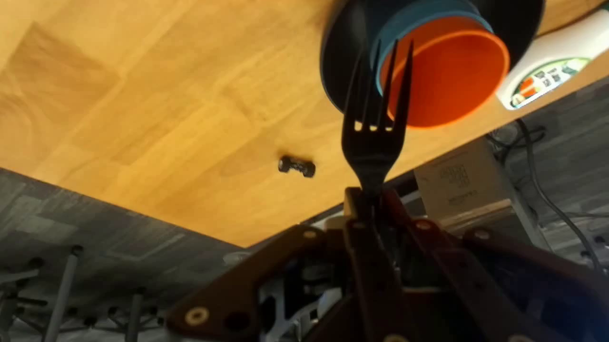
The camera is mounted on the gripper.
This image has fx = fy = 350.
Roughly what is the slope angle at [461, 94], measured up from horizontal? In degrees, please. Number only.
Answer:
79
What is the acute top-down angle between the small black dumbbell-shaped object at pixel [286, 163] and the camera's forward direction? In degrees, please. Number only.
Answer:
61
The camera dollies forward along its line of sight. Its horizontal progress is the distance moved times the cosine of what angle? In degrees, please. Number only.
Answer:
35
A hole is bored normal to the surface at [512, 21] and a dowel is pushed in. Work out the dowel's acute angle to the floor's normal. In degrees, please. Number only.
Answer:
65
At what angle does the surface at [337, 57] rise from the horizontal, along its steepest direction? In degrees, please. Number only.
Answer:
60
